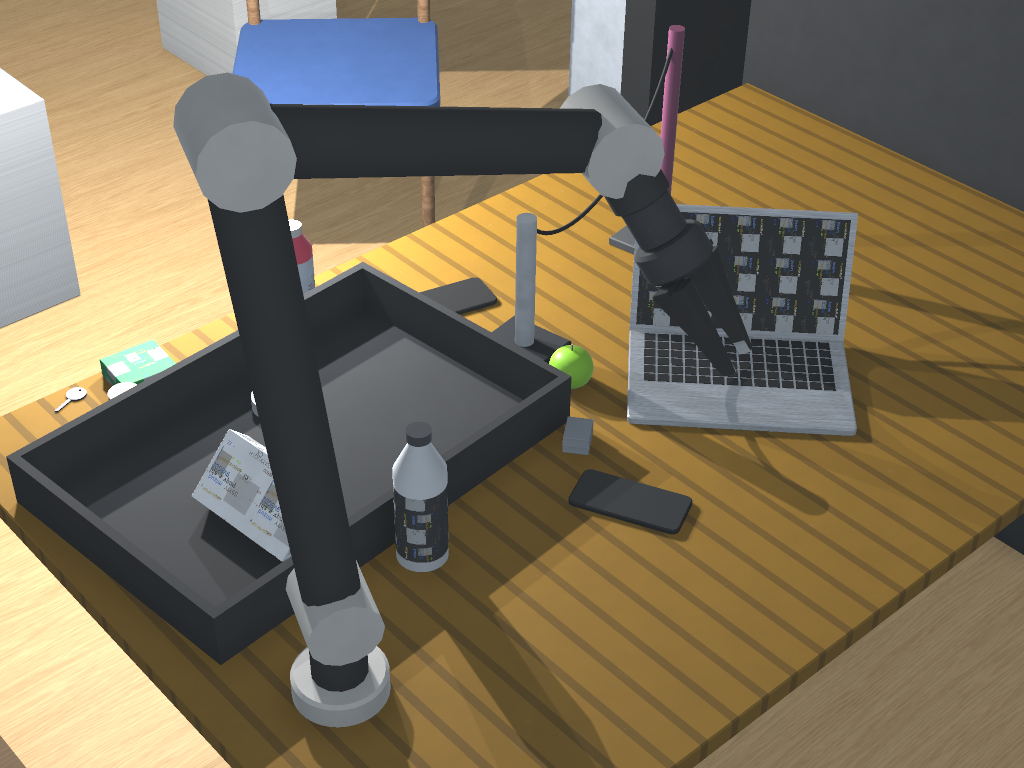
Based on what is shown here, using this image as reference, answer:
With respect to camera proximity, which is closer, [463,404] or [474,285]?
[463,404]

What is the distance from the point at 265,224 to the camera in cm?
132.7

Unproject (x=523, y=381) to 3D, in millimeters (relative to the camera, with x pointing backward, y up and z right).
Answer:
(-2139, 3, 16)

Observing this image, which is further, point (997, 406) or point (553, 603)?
point (997, 406)

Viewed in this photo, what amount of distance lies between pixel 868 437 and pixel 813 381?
0.12m

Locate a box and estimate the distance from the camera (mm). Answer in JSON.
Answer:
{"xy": [135, 363], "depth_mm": 2170}

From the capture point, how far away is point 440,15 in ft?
15.30

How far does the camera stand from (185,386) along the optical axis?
6.920 feet

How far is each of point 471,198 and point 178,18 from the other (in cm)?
109.4

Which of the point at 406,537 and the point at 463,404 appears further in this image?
the point at 463,404

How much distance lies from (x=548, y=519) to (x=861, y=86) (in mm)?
1153

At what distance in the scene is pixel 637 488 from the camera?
2009 millimetres

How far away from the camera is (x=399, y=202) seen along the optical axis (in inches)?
150.53

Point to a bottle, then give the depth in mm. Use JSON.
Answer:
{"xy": [420, 502], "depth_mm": 1828}

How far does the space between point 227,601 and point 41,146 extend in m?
1.79

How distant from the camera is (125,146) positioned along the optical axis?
402.5 centimetres

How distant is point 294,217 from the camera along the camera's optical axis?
376.4 centimetres

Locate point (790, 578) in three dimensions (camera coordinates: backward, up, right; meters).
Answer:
(-1.895, -0.233, 0.334)

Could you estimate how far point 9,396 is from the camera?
320.8 cm
